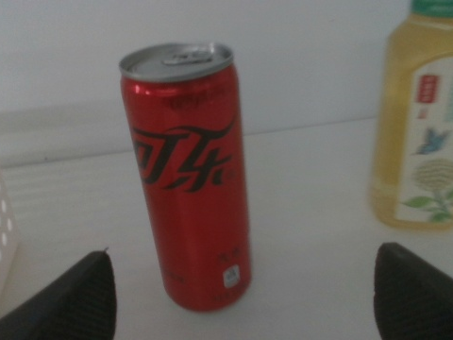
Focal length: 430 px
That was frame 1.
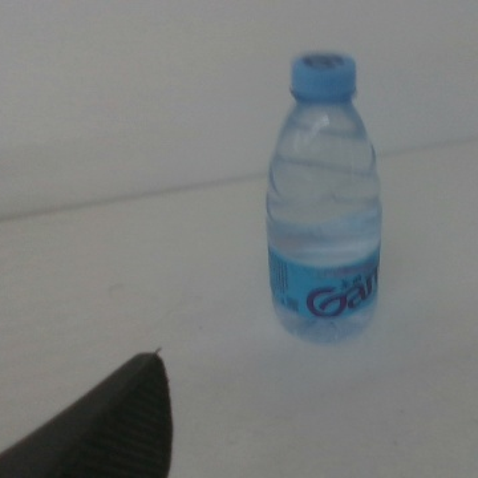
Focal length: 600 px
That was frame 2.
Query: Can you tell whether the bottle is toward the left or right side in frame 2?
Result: right
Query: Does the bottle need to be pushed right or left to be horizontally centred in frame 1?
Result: left
